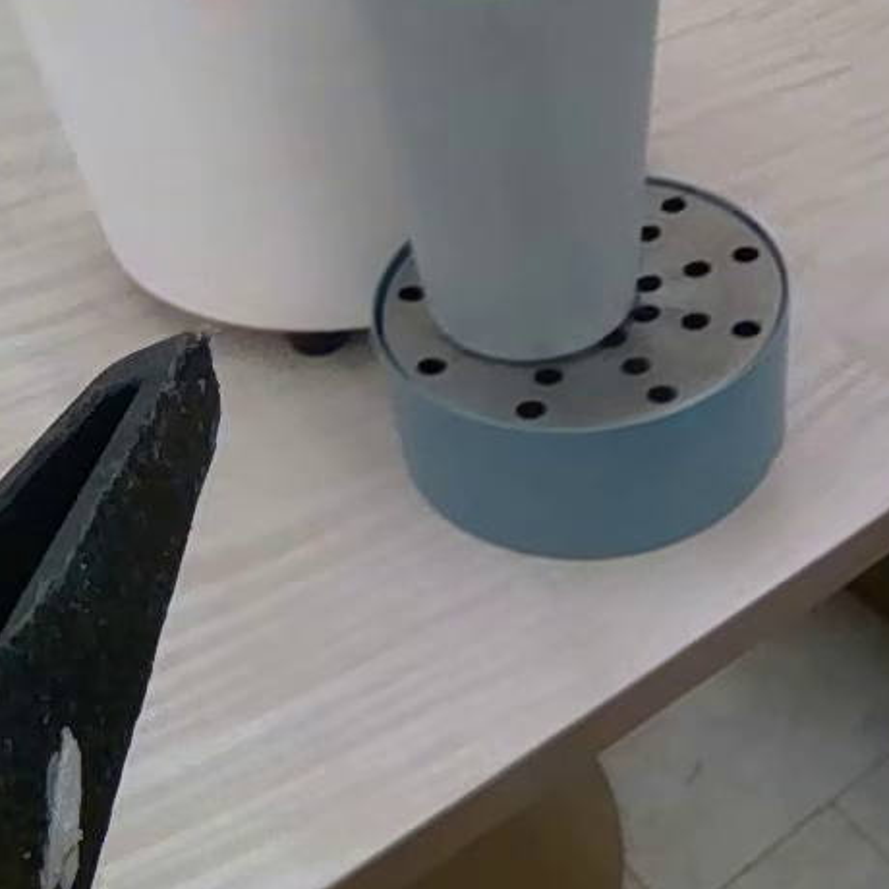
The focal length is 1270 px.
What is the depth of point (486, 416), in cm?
33.0
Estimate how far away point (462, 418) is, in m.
0.33
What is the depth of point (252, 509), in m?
0.38
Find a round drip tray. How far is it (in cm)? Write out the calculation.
Location: (584, 453)
Edge pixels: (401, 435), (785, 326)
Size in pixels = sqrt((785 - 401)^2 + (435 - 326)^2) = 399 px
Actual size: about 11.1 cm
Depth = focal length * actual size / size in pixels = 1270 * 11.1 / 399 = 35.3 cm
